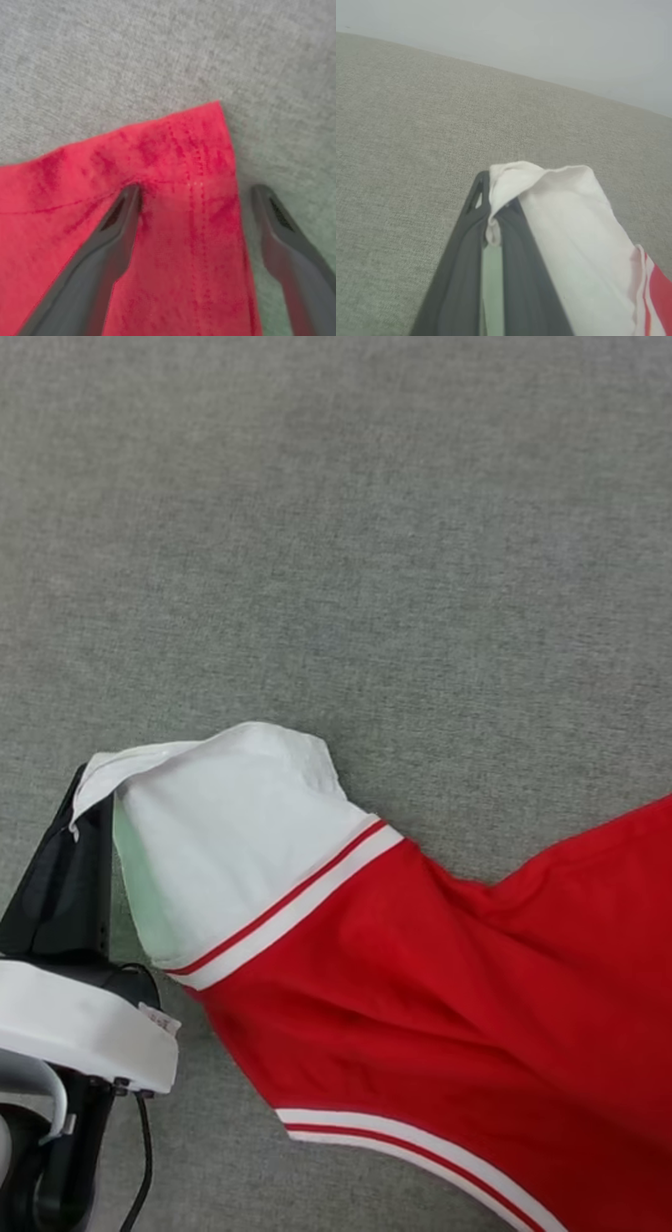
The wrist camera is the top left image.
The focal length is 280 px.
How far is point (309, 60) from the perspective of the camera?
84 mm

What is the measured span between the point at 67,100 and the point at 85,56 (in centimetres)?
1.7

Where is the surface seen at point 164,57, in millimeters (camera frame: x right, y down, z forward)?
(-1, -37, 95)

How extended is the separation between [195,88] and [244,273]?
2.50 inches

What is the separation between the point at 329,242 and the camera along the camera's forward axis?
0.083 metres

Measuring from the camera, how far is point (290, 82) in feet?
0.279

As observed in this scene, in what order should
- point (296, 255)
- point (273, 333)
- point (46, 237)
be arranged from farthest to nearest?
point (46, 237)
point (273, 333)
point (296, 255)

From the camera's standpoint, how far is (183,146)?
0.299 feet

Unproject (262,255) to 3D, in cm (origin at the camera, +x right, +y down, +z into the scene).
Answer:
(2.9, 2.7, 8.3)

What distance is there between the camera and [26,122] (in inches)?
4.32

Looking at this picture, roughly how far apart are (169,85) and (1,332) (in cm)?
12.3

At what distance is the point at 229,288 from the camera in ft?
0.302

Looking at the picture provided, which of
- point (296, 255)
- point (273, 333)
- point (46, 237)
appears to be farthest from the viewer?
point (46, 237)

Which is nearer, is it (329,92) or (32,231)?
(329,92)

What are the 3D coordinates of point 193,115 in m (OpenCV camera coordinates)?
(0.008, -0.017, 0.091)

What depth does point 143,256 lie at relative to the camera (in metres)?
0.101

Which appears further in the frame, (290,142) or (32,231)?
(32,231)

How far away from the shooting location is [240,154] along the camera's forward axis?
0.293 ft

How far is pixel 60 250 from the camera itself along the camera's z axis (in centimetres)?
11.0

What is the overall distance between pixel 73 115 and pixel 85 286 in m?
0.062

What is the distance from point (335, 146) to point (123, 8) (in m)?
0.084

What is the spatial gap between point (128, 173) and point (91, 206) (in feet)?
0.065
